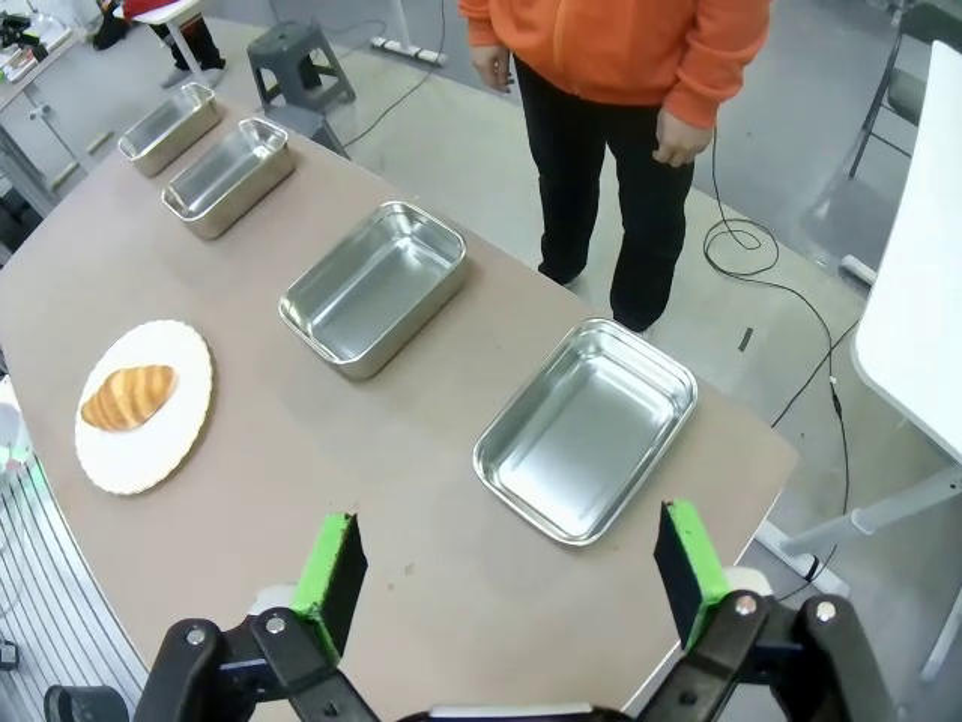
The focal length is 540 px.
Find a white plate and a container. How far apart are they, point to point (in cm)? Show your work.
White plate: pixel (125, 462), depth ≈ 52.4 cm
Container: pixel (573, 447), depth ≈ 49.0 cm
Gap across the image ≈ 49.3 cm
Depth gap = 52.4 - 49.0 = 3.4 cm
Distance = sqrt(gap across the image^2 + depth gap^2) = sqrt(49.3^2 + 3.4^2) = 49.4 cm
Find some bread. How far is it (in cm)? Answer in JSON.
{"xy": [131, 394], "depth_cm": 52.8}
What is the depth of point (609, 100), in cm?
75.5
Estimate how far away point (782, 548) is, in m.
1.147
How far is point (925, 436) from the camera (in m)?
1.251
